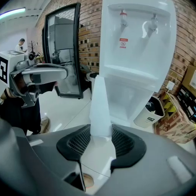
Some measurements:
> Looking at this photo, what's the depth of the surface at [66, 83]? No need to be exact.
Close to 663 millimeters.
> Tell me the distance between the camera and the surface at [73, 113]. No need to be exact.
Estimated at 569 millimeters.
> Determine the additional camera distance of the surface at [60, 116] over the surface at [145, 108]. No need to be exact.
205 millimeters more distance.
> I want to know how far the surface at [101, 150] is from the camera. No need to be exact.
Close to 347 millimeters.
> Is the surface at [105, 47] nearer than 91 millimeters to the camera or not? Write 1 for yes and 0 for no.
0
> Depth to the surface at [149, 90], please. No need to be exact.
I'd say 224 millimeters.
